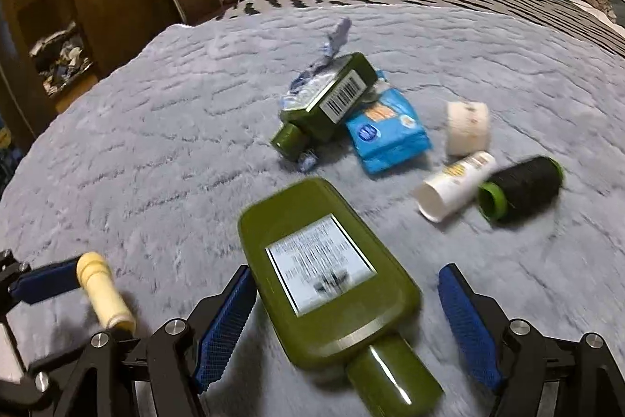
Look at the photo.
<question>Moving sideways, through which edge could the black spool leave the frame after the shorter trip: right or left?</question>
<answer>right</answer>
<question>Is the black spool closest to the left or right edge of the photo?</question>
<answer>right</answer>
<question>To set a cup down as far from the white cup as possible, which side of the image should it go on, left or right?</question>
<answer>left</answer>
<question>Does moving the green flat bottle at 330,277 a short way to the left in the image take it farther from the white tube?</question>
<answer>yes</answer>
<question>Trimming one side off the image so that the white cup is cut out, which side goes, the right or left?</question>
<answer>right</answer>
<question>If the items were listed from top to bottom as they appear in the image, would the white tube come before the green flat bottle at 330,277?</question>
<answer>yes</answer>
